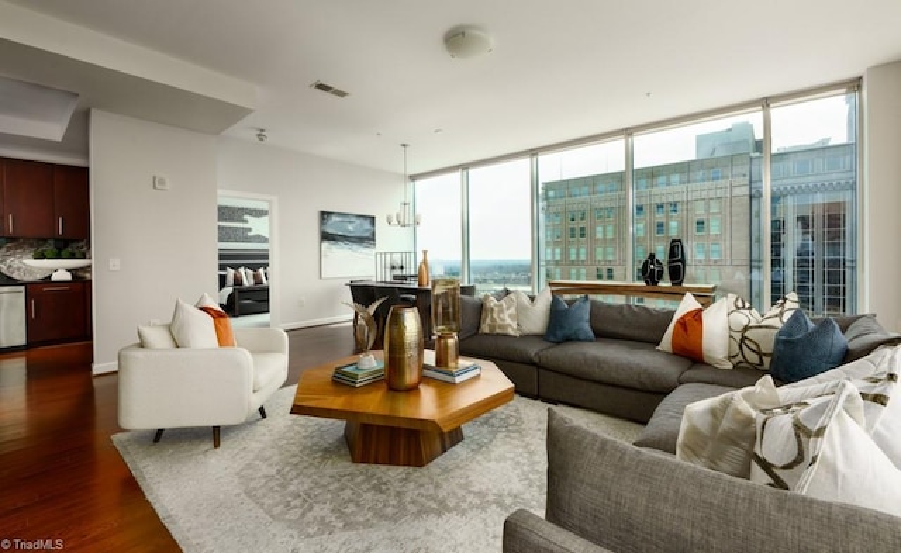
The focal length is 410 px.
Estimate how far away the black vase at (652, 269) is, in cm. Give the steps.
Endpoints: (652, 252), (652, 285)
Real size: about 34.6 cm
Size in the image = 285 - 252 = 33 px
Distance = focal length * real size / size in the image = 410 * 34.6 / 33 = 429.9 cm
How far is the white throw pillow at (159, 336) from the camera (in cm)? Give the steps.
Endpoints: (137, 336), (172, 336)
Real size: about 20.7 cm
Size in the image = 172 - 137 = 35 px
Distance = focal length * real size / size in the image = 410 * 20.7 / 35 = 242.5 cm
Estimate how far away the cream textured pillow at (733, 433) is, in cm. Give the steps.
Endpoints: (765, 374), (732, 476)
Real size: about 23.4 cm
Size in the image = sqrt((765 - 732)^2 + (476 - 374)^2) = 107 px
Distance = focal length * real size / size in the image = 410 * 23.4 / 107 = 89.7 cm
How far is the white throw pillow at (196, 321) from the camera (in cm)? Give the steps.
Endpoints: (169, 326), (215, 326)
Real size: about 27.6 cm
Size in the image = 215 - 169 = 46 px
Distance = focal length * real size / size in the image = 410 * 27.6 / 46 = 246.0 cm
